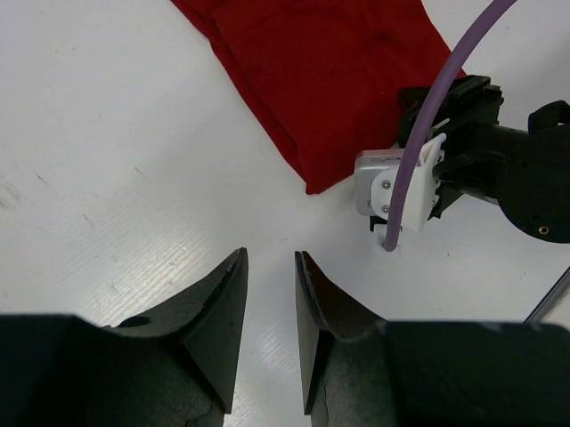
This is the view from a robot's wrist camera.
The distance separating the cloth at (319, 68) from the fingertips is 10.5 in.
